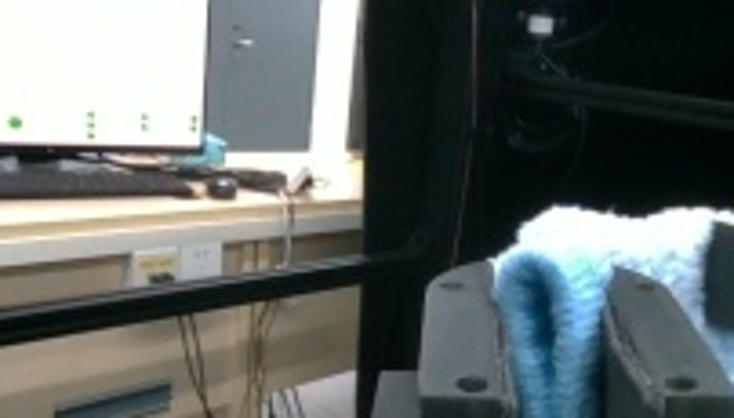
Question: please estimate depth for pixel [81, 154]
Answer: Maybe 1648 mm.

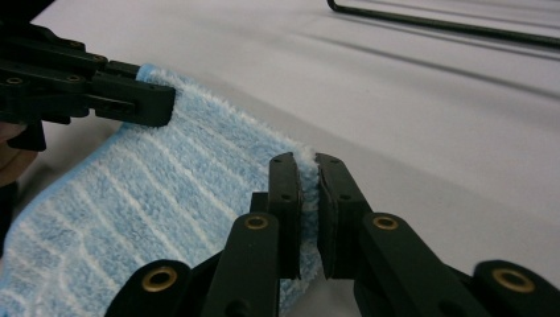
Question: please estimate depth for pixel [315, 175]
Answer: Maybe 98 mm.

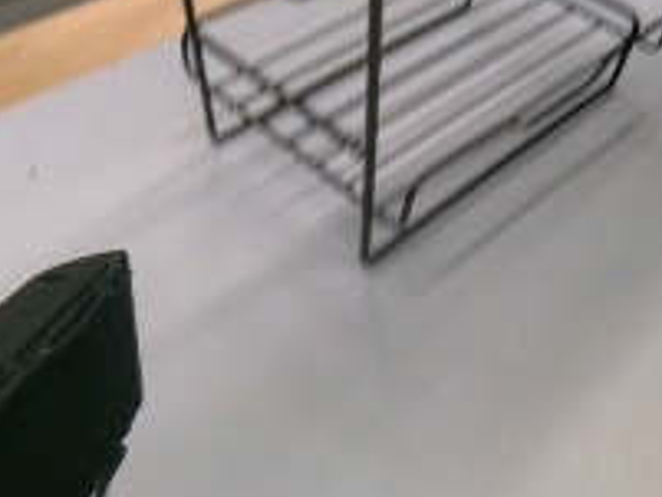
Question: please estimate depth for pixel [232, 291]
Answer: Maybe 297 mm.

